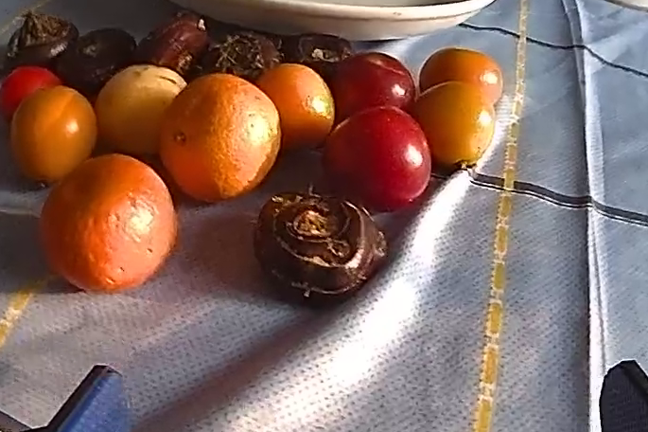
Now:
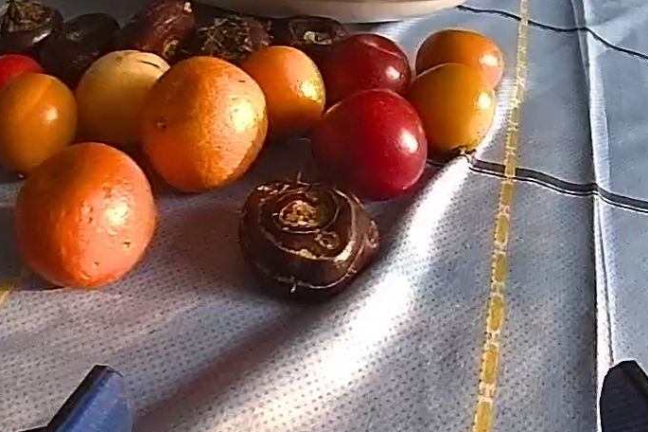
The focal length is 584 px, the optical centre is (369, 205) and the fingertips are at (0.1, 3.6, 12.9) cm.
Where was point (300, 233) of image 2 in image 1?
[313, 241]
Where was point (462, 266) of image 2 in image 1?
[463, 274]
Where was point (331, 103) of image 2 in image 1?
[340, 119]
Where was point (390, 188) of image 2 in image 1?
[396, 199]
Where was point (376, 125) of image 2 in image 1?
[384, 141]
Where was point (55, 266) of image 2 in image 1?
[82, 272]
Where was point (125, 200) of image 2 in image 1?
[149, 209]
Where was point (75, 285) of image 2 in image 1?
[99, 289]
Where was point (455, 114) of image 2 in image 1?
[457, 130]
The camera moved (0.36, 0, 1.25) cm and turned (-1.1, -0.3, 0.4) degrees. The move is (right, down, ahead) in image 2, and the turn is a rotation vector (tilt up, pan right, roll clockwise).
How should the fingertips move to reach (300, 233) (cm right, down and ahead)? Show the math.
Same point in image 1: (313, 241)
Lens distortion: small
Corrected for the turn = (313, 241) rotated by (1.1, 0.3, -0.4) degrees = (316, 230)
Shift in x = 316 - 300 = 16 px
Pixels from centre = 316 - 369 = -53 px
Depth = (focal length * move right - pixels from centre * move ahead) / shift = (584 * 0.36 - (-53) * 1.25) / 16 = (210.24 - (-66.25)) / 16 = 276.49 / 16 = 17.3 cm
Right of the camera = (x - centre x) * depth / focal length = (300 - 369) * 17.3 / 584 = -2.0 cm
Down from the camera = (y - centre y) * depth / focal length = (233 - 205) * 17.3 / 584 = 0.8 cm
Offset = (right, down, depth) - fingertips = (-2.0, 0.8, 17.3) - (0.1, 3.6, 12.9) = (-2.1, -2.8, 4.4) cm
If I closed now, would that point be between the fingertips? no
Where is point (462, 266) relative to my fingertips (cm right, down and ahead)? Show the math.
Same point in image 1: (463, 274)
Lens distortion: small
Corrected for the turn = (463, 274) rotated by (1.1, 0.3, -0.4) degrees = (466, 262)
Shift in x = 466 - 462 = 4 px, too small to triangulate
Estimated depth: about 19.8 cm
Right of the camera = (x - centre x) * depth / focal length = (462 - 369) * 19.8 / 584 = 3.2 cm
Down from the camera = (y - centre y) * depth / focal length = (266 - 205) * 19.8 / 584 = 2.1 cm
Offset = (right, down, depth) - fingertips = (3.2, 2.1, 19.8) - (0.1, 3.6, 12.9) = (3.1, -1.5, 6.9) cm
If I closed now, would that point be between the fingertips? no
